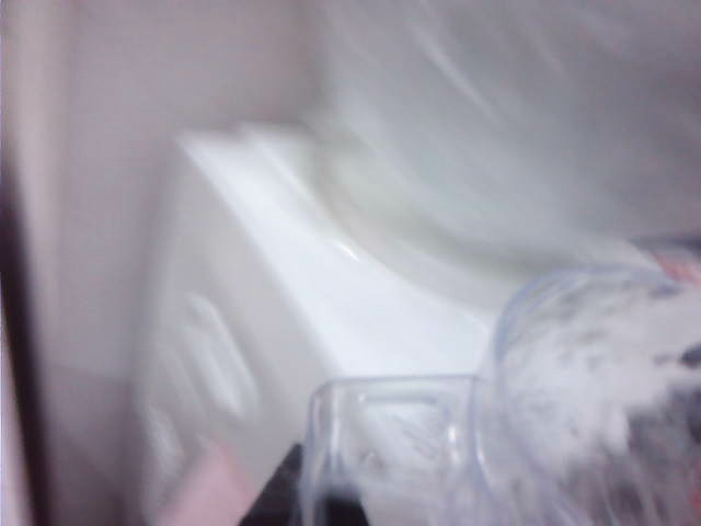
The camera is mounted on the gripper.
Query: Is the spot at (139,244) nearer the camera than the spot at (35,48), or is it the reverse?
Result: the spot at (35,48)
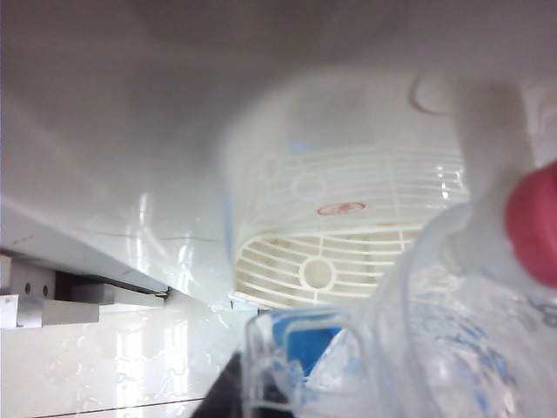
Query: Is the spot at (262,388) nearer the camera than the spot at (318,268), or is it the reverse?
Result: the spot at (262,388)
